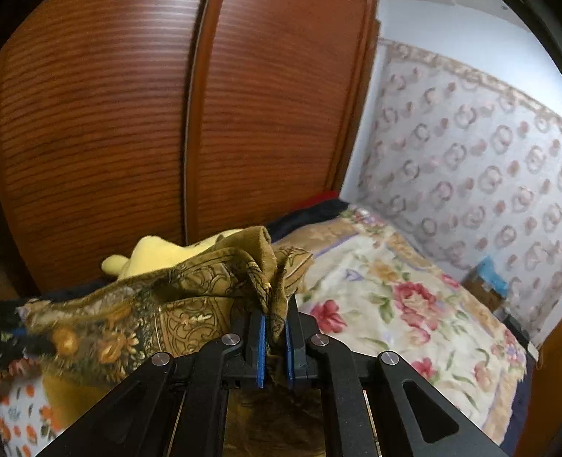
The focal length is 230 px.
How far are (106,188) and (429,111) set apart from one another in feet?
6.46

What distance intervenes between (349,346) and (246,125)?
2.383 ft

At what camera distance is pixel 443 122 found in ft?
4.04

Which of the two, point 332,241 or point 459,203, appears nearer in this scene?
point 332,241

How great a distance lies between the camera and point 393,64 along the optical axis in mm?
1349

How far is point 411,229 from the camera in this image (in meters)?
1.65

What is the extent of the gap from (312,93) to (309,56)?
0.15 metres

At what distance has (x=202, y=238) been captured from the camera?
79.1cm

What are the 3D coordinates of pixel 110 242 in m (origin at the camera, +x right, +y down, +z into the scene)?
(-0.548, 0.041, 0.582)

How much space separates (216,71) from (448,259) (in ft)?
6.14

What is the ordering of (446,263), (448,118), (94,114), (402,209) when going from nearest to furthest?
1. (94,114)
2. (448,118)
3. (446,263)
4. (402,209)

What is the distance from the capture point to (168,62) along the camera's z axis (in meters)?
0.43

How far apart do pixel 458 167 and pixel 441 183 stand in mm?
188

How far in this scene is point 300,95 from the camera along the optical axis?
0.72 meters

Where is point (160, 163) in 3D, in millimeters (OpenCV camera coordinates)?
(-353, -193, 583)

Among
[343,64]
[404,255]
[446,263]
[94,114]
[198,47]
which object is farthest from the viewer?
[446,263]

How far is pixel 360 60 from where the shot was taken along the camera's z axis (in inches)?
30.11

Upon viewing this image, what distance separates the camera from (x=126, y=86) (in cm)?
40.0

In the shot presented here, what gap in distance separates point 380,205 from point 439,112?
0.96 metres

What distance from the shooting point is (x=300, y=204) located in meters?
1.04

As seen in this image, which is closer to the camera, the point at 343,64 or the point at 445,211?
the point at 343,64

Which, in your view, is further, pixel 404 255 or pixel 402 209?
pixel 402 209

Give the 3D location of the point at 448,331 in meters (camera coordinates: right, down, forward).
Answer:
(0.653, 0.387, 0.632)
